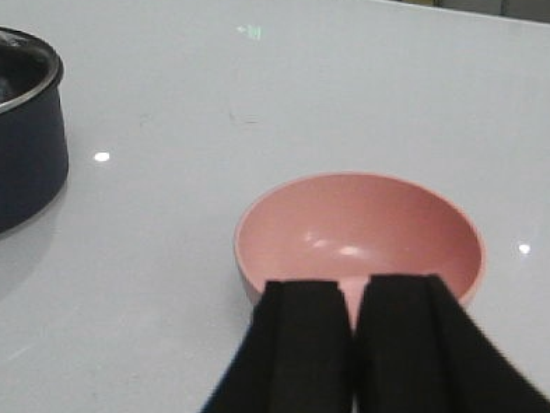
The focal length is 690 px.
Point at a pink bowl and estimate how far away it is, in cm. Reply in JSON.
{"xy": [346, 227], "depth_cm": 41.8}
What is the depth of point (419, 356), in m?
0.096
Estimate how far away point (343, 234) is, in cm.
41.9
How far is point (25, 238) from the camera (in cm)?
44.4
